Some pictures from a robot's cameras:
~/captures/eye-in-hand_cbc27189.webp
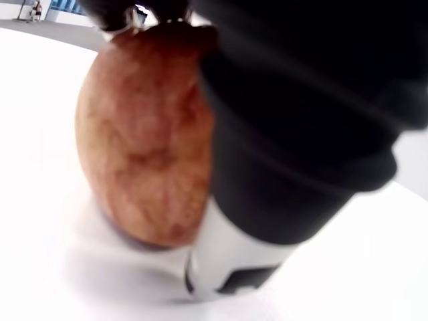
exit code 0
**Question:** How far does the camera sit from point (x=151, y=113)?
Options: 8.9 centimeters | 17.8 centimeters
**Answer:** 8.9 centimeters

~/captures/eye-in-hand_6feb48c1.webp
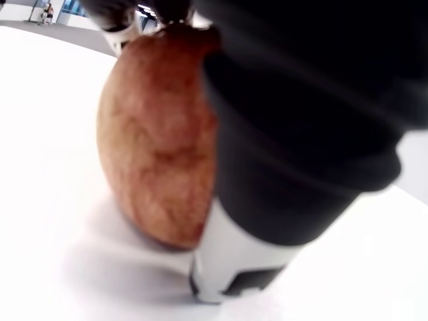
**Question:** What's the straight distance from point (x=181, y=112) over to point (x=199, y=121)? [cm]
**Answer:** 0.7 centimeters

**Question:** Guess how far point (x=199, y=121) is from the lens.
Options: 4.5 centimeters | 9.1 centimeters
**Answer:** 9.1 centimeters

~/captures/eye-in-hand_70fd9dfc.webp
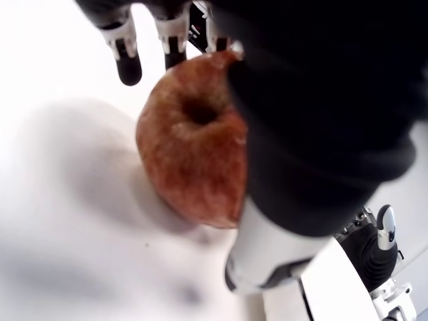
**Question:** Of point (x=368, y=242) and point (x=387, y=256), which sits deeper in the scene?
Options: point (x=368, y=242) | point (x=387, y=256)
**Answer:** point (x=368, y=242)

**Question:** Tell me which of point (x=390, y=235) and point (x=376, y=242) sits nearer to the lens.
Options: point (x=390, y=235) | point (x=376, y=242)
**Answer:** point (x=390, y=235)

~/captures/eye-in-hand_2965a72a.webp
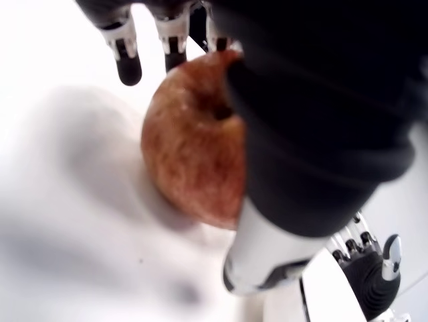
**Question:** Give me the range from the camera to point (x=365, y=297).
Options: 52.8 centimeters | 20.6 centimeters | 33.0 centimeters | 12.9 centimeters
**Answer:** 20.6 centimeters

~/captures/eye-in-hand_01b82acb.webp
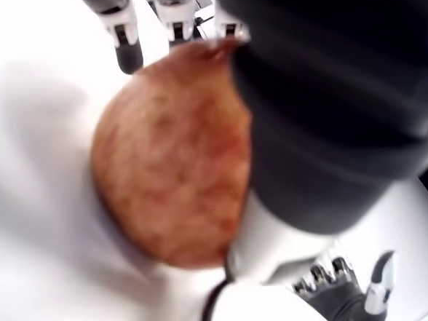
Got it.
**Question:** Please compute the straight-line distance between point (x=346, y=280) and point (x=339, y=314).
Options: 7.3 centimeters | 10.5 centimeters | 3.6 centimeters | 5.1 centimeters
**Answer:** 3.6 centimeters

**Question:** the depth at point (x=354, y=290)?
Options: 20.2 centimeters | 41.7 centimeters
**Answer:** 20.2 centimeters

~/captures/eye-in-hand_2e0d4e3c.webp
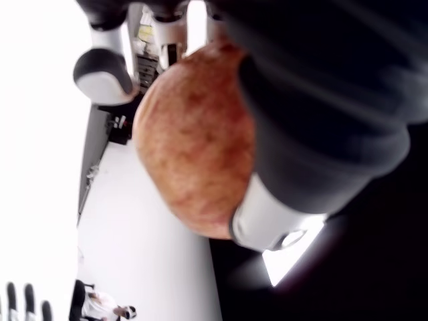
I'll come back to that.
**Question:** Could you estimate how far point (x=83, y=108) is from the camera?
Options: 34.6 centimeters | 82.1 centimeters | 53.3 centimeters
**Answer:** 53.3 centimeters

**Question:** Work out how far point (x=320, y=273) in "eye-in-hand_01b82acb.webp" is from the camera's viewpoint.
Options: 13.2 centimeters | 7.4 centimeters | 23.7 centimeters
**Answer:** 23.7 centimeters

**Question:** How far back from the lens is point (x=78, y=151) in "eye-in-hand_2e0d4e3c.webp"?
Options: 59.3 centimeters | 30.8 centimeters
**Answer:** 59.3 centimeters

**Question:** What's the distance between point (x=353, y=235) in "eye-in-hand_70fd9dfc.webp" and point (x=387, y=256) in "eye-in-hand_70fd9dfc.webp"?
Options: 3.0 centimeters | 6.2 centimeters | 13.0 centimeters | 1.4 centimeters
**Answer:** 6.2 centimeters

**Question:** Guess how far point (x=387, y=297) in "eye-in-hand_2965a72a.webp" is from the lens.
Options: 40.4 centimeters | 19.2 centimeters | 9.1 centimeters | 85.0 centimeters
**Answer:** 19.2 centimeters

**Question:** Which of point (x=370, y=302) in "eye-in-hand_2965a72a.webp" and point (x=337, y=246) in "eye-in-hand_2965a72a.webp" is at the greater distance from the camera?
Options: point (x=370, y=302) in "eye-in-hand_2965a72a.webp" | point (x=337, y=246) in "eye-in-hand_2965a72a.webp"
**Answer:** point (x=337, y=246) in "eye-in-hand_2965a72a.webp"

